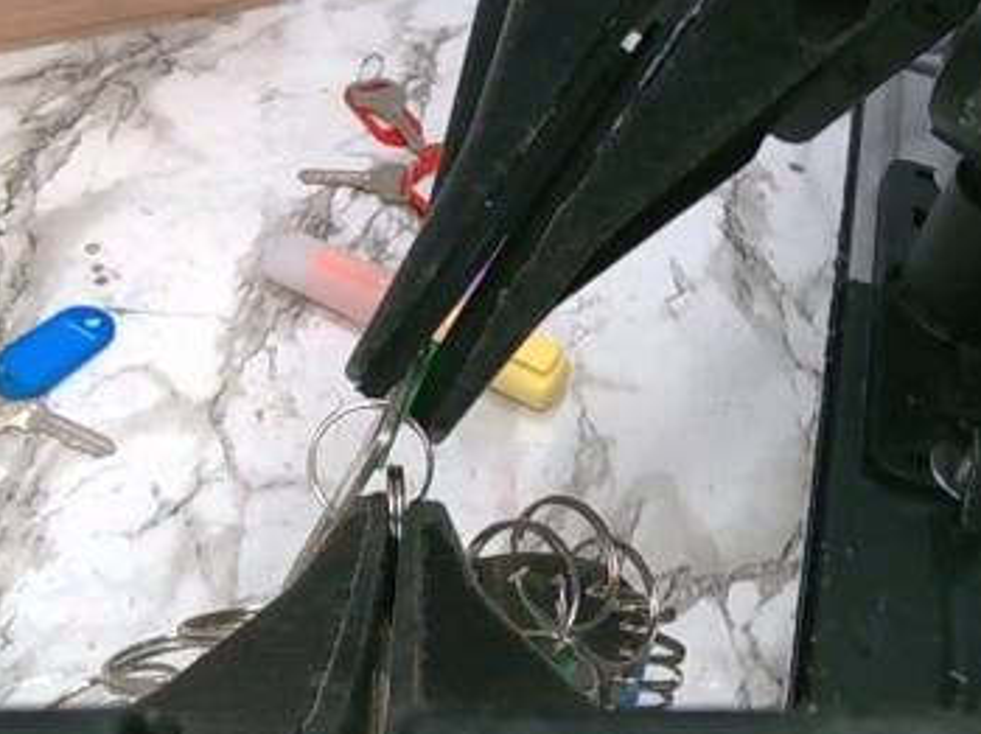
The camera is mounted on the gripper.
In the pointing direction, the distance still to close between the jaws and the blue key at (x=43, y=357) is 159 mm.
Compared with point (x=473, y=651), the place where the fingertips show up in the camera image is higher.
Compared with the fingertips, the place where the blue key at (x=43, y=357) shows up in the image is higher.
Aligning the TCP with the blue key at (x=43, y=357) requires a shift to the left.
